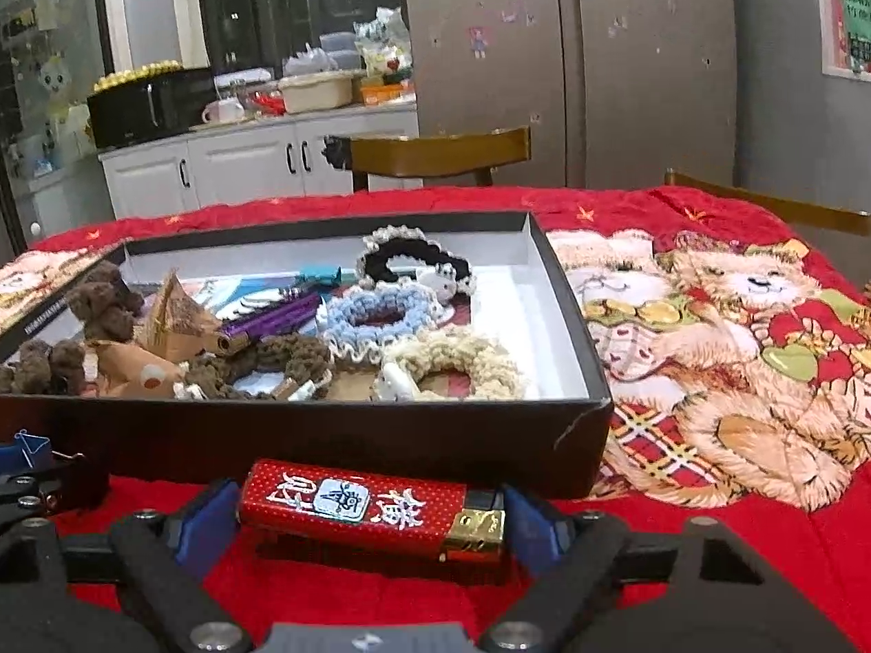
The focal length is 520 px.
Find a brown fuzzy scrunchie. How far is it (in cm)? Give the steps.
Position in the image: (303, 360)
Edges: (198, 388), (328, 352)
Span in pixels = √((328 − 198)² + (388 − 352)²) = 135 px
Physical span ≈ 5.9 cm
Depth = focal length × physical span ÷ span in pixels = 520 × 5.9 ÷ 135 = 22.7 cm
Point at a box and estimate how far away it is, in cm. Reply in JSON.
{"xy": [544, 444], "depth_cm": 14.9}
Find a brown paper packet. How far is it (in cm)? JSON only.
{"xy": [131, 372], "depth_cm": 20.4}
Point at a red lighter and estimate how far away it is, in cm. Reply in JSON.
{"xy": [379, 512], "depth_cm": 13.5}
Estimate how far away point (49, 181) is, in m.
1.748
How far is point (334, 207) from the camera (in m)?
0.508
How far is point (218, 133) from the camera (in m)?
1.722
